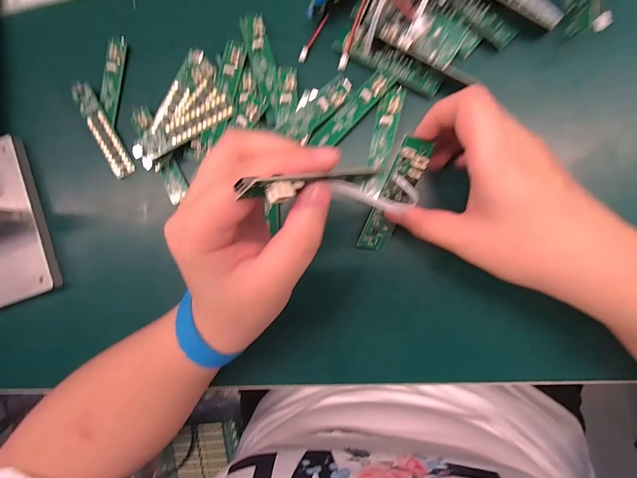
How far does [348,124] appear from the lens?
238 mm

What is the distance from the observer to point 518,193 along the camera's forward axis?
0.150 meters

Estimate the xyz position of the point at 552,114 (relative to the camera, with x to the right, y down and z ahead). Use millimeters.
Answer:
(165, -88, 224)

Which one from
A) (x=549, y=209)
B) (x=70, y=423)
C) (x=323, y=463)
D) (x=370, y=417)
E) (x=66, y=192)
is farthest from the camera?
(x=66, y=192)

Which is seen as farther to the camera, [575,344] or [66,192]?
[66,192]

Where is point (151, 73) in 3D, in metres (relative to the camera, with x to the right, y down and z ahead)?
(-0.142, -0.141, 0.271)

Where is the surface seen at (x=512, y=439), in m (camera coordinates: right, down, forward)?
(0.164, 0.169, 0.268)

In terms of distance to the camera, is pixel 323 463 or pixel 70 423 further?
pixel 70 423

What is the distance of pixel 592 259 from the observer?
0.149 m

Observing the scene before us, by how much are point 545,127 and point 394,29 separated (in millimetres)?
127

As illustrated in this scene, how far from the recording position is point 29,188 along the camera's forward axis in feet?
0.910

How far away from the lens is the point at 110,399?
21.0 centimetres

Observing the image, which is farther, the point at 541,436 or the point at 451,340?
the point at 541,436

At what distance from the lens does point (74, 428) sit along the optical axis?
21.0 centimetres

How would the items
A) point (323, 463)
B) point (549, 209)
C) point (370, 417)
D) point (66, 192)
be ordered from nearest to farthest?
point (549, 209)
point (323, 463)
point (370, 417)
point (66, 192)

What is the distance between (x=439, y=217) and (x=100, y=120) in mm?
280

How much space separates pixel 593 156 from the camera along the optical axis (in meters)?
0.215

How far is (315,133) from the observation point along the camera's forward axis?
0.241 metres

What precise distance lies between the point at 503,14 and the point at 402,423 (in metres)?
0.307

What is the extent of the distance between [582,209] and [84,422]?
319mm

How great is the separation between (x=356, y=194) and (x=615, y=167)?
19.0 centimetres

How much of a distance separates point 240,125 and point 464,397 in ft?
0.994

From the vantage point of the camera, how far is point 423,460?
0.192 metres
